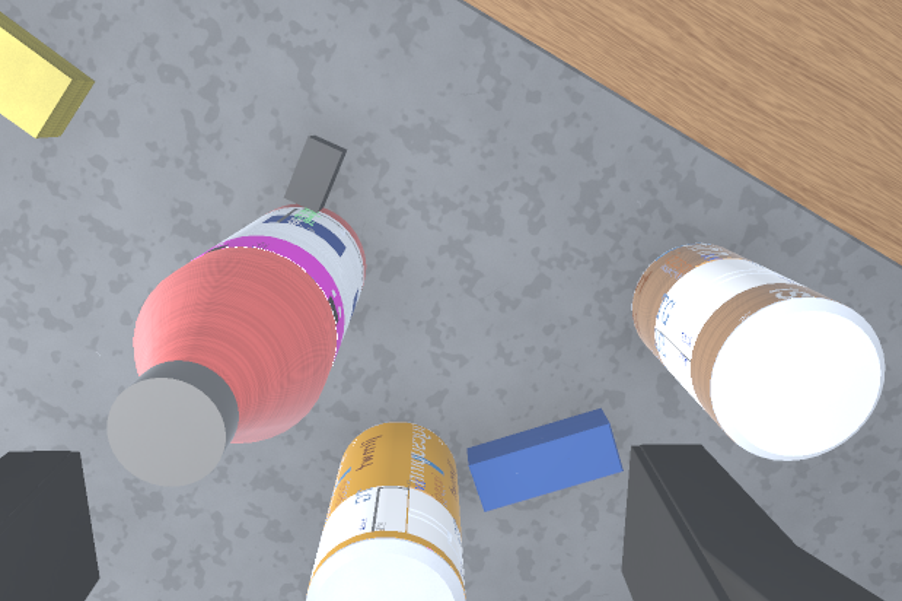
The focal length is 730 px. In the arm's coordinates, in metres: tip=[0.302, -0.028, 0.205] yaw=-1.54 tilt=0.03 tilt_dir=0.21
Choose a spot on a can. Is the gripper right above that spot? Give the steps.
Can: at (391, 546)
Going straight down, the gripper lands at: (412, 218)
Gap right in the image ≈ -0.007 m
Gap up in the image ≈ -0.114 m
Image right, in the arm's axes = (cos(yaw), sin(yaw)) = (cos(-1.54), sin(-1.54)) = (0.031, -1.000)
Image up, in the arm's axes = (-sin(yaw), cos(yaw)) = (1.000, 0.031)
Move = gap right × image right + gap up × image up = -0.007 × (0.031, -1.000) + (-0.114) × (1.000, 0.031) = (-0.114, 0.003) m
Goal = tip + move = (0.302, -0.028) + (-0.114, 0.003) = (0.188, -0.025) m
Distance to move = √((-0.114)² + 0.003²) = 0.114 m
Lined up (within 0.02 m)? 0.114 ≥ 0.02, so no
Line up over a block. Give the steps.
Block: at (315, 172)
Going straight down, the gripper lands at: (412, 218)
Gap right in the image ≈ -0.046 m
Gap up in the image ≈ 0.025 m
Image right, in the arm's axes = (cos(yaw), sin(yaw)) = (cos(-1.54), sin(-1.54)) = (0.031, -1.000)
Image up, in the arm's axes = (-sin(yaw), cos(yaw)) = (1.000, 0.031)
Move = gap right × image right + gap up × image up = -0.046 × (0.031, -1.000) + 0.025 × (1.000, 0.031) = (0.024, 0.047) m
Goal = tip + move = (0.302, -0.028) + (0.024, 0.047) = (0.326, 0.019) m
Distance to move = √(0.024² + 0.047²) = 0.053 m
Lined up before moving (within 0.02 m)? 0.053 ≥ 0.02, so no
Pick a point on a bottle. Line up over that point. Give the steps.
Bottle: at (236, 343)
Going straight down, the gripper lands at: (412, 218)
Gap right in the image ≈ -0.047 m
Gap up in the image ≈ -0.012 m
Image right, in the arm's axes = (cos(yaw), sin(yaw)) = (cos(-1.54), sin(-1.54)) = (0.031, -1.000)
Image up, in the arm's axes = (-sin(yaw), cos(yaw)) = (1.000, 0.031)
Move = gap right × image right + gap up × image up = -0.047 × (0.031, -1.000) + (-0.012) × (1.000, 0.031) = (-0.013, 0.047) m
Goal = tip + move = (0.302, -0.028) + (-0.013, 0.047) = (0.289, 0.019) m
Distance to move = √((-0.013)² + 0.047²) = 0.049 m
Lined up before moving (within 0.02 m)? 0.049 ≥ 0.02, so no
